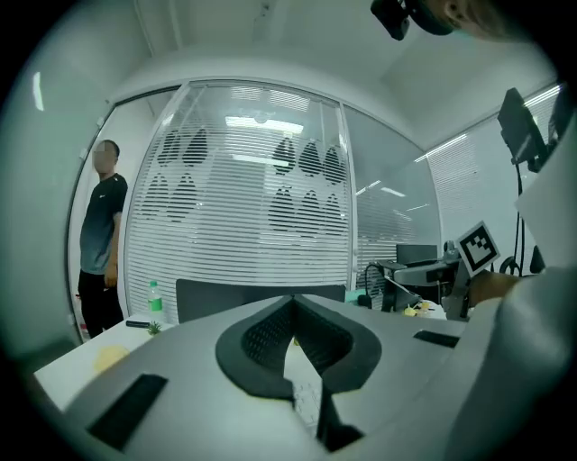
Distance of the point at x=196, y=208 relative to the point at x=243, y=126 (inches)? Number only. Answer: 22
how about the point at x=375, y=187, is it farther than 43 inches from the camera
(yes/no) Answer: No
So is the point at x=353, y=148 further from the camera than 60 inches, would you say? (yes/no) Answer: No
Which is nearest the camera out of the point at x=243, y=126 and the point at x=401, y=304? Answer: point at x=401, y=304
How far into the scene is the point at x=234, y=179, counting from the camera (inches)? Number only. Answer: 25
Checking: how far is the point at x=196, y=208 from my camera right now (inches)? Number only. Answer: 23
